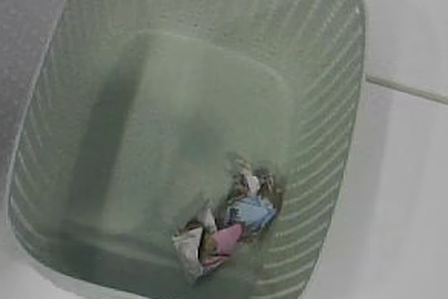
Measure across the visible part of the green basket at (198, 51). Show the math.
Real size: about 15.9 cm
Opposite edges: (41, 69), (347, 157)
Size in the image = sqrt((347 - 41)^2 + (157 - 69)^2) = 318 px
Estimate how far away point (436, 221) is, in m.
0.483
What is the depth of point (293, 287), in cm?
37.7
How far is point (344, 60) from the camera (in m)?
0.424
